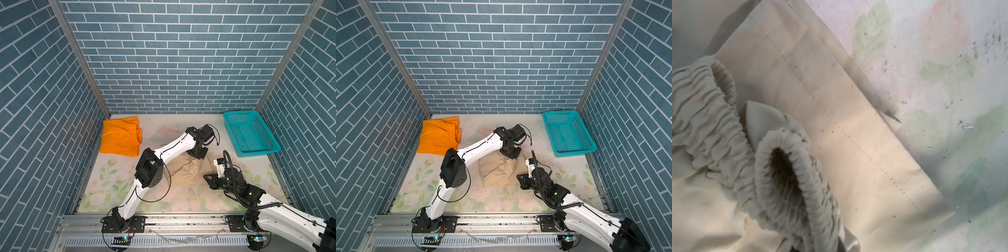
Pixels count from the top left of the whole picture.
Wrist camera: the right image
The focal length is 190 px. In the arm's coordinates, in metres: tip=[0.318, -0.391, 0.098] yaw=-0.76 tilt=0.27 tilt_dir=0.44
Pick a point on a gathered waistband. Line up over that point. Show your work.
Gathered waistband: pixel (713, 128)
Where the gripper would land: (814, 244)
Error right in the image ≈ -0.055 m
Error up in the image ≈ 0.047 m
Image right, in the arm's axes = (cos(yaw), sin(yaw)) = (cos(-0.76), sin(-0.76)) = (0.725, -0.689)
Image up, in the arm's axes = (-sin(yaw), cos(yaw)) = (0.689, 0.725)
Move = error right · image right + error up · image up = -0.055 · (0.725, -0.689) + 0.047 · (0.689, 0.725) = (-0.007, 0.072) m
Target = tip + move = (0.318, -0.391) + (-0.007, 0.072) = (0.311, -0.319) m
Length of the move = √((-0.007)² + 0.072²) = 0.072 m
Lined up to begin with (within 0.02 m)? 0.072 ≥ 0.02, so no
